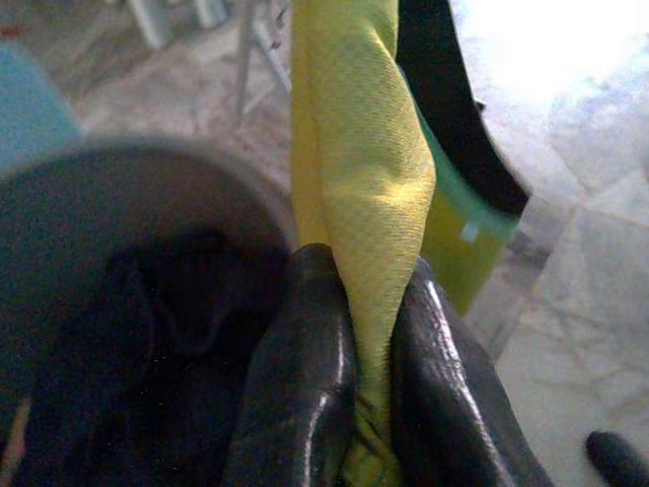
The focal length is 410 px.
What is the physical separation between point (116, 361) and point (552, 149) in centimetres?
99.9

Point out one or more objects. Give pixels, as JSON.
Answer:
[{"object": "basket", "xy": [218, 181]}]

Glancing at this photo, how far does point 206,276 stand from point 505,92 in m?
1.032

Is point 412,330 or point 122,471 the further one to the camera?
point 122,471

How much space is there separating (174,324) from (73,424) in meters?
0.097

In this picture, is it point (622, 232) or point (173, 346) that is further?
point (622, 232)

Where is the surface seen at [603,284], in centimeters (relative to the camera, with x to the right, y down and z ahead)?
(53.1, 8.6, 79.4)

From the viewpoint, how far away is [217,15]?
4.417 feet

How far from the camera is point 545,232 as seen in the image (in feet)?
2.816

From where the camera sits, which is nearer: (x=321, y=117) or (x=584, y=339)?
(x=321, y=117)

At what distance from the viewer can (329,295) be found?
0.066 m

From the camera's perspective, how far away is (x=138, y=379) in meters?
0.271

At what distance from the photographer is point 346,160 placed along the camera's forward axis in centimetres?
7.7

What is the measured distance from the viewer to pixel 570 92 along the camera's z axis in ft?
3.446

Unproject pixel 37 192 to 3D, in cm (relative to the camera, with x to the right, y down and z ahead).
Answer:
(-22.8, -3.7, 31.9)

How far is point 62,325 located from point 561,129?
107.0 cm

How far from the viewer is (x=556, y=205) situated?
88.7 cm

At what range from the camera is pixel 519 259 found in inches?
32.87
